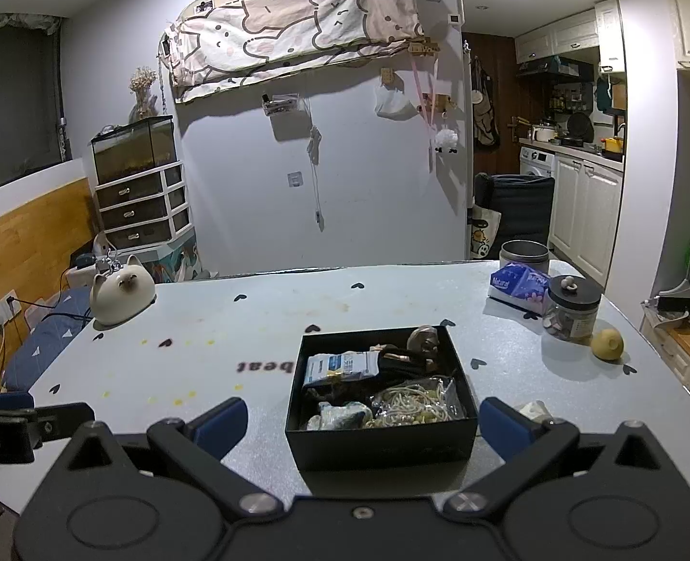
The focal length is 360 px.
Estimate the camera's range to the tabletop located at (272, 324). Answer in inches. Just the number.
25.6

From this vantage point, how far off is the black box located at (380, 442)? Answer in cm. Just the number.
32.9

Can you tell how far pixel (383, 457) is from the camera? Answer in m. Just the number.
0.340

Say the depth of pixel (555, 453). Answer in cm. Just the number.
6.3

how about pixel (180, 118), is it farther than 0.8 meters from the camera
Yes.

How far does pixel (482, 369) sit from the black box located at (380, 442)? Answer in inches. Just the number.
8.8

